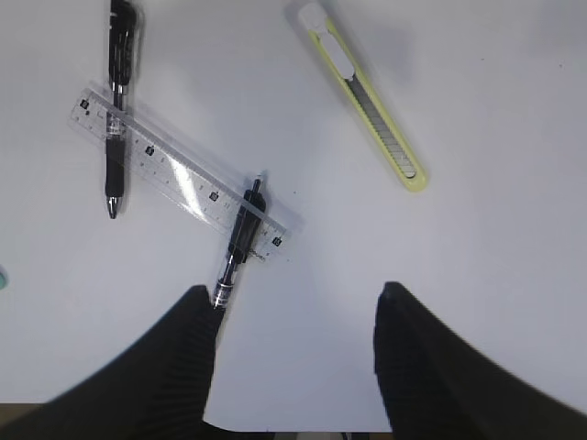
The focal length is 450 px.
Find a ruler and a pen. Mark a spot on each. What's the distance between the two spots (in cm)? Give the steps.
Ruler: at (182, 179), depth ≈ 29.0 cm
Pen: at (115, 182), depth ≈ 29.8 cm
Offset in the image plane ≈ 4.6 cm
Depth offset = 29.8 - 29.0 = 0.8 cm
Straight-line distance = √(offset in the image plane² + depth offset²) = √(4.6² + 0.8²) = 4.7 cm
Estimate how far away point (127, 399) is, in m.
0.069
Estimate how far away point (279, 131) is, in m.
0.286
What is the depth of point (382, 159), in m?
0.281
